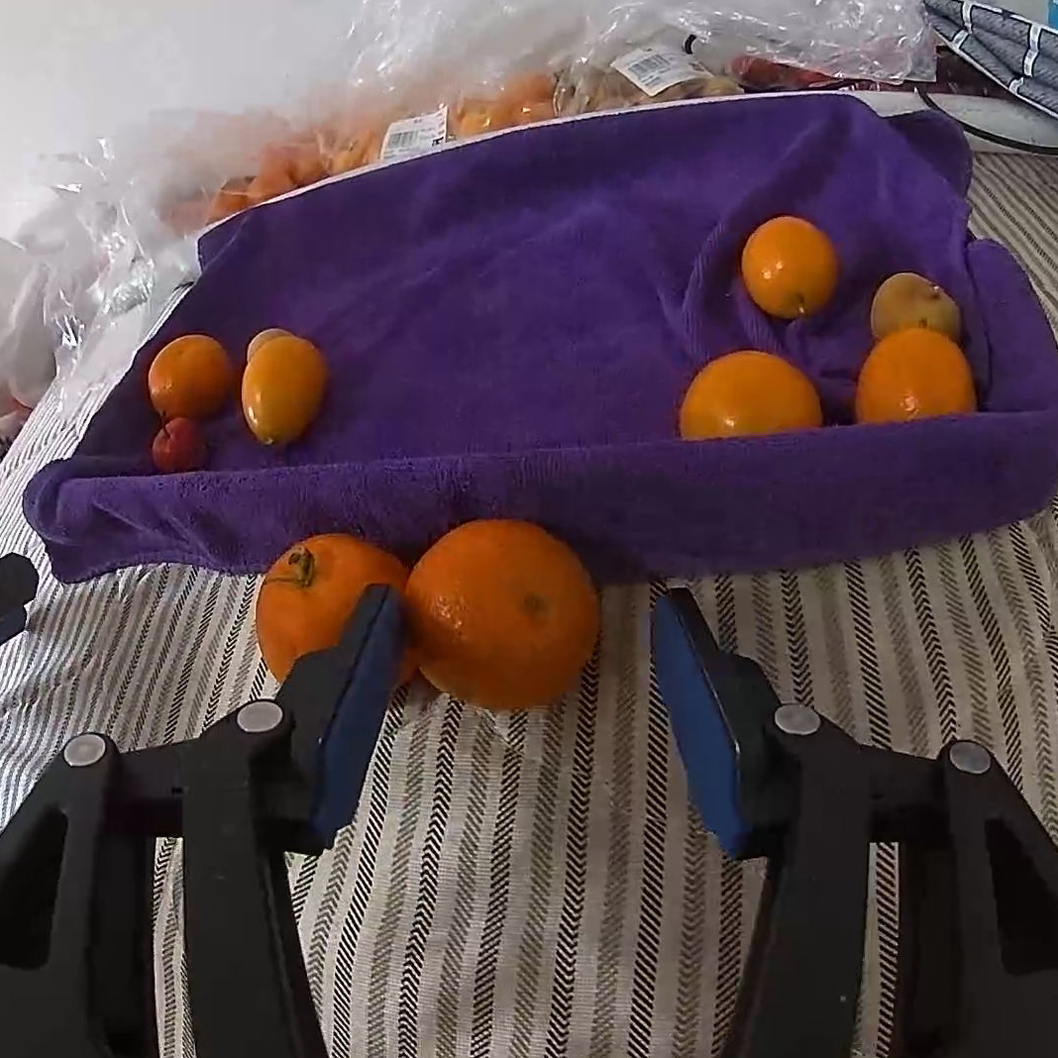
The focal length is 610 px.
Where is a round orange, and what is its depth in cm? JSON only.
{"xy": [504, 605], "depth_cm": 11.4}
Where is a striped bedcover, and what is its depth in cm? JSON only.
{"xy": [526, 888], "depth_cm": 10.2}
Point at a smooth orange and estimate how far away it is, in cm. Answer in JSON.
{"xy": [791, 262], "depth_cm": 16.3}
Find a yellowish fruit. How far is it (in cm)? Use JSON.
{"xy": [906, 301], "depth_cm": 13.5}
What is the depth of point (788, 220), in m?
0.17
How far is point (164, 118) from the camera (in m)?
0.33
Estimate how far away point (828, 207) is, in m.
0.20
